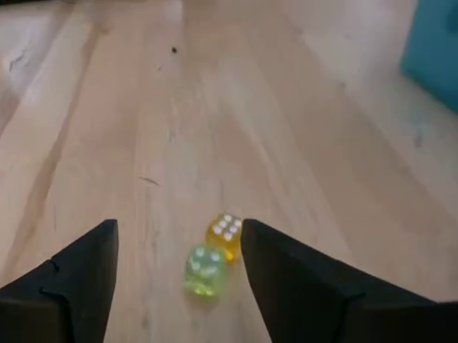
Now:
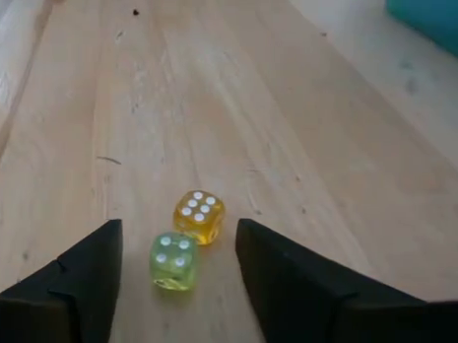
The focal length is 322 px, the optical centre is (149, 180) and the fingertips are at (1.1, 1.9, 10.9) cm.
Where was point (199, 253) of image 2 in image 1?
[225, 266]
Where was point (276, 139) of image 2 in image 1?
[296, 177]
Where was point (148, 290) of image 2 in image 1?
[181, 294]
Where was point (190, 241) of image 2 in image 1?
[219, 255]
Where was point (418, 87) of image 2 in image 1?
[425, 143]
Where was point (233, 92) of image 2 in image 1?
[259, 130]
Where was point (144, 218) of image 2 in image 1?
[180, 233]
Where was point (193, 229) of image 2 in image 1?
[222, 245]
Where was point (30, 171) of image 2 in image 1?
[80, 183]
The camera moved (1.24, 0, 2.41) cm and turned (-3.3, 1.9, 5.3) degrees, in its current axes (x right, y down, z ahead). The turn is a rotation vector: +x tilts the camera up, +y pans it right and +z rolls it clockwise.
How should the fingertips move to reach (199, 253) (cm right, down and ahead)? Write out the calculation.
In image 1: (225, 266)
Lens distortion: small
With the camera's turn undone = (225, 266) rotated by (3.3, -1.9, -5.3) degrees = (220, 239)
Parallax in x = 220 - 199 = 21 px
Pixels from centre = 220 - 149 = 71 px
Depth = (focal length * move right - pixels from centre * move ahead) / parallax = (322 * 1.24 - 71 * 2.41) / 21 = (399.28 - 171.11) / 21 = 228.17 / 21 = 10.9 cm
Right of the camera = (x - centre x) * depth / focal length = (199 - 149) * 10.9 / 322 = 1.7 cm
Down from the camera = (y - centre y) * depth / focal length = (253 - 180) * 10.9 / 322 = 2.5 cm
From the fingertips = (right, down, depth) - fingertips = (1.7, 2.5, 10.9) - (1.1, 1.9, 10.9) = (0.6, 0.6, 0.0) cm
Between the fingers? yes
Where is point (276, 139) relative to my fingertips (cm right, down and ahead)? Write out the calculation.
In image 1: (296, 177)
Lens distortion: small
With the camera's turn undone = (296, 177) rotated by (3.3, -1.9, -5.3) degrees = (282, 146)
Parallax in y = 146 - 139 = 7 px, too small to triangulate
Depth ~ 14.1 cm
Right of the camera = (x - centre x) * depth / focal length = (276 - 149) * 14.1 / 322 = 5.6 cm
Down from the camera = (y - centre y) * depth / focal length = (139 - 180) * 14.1 / 322 = -1.8 cm
From the fingertips = (right, down, depth) - fingertips = (5.6, -1.8, 14.1) - (1.1, 1.9, 10.9) = (4.5, -3.7, 3.2) cm
Between the fingers? no
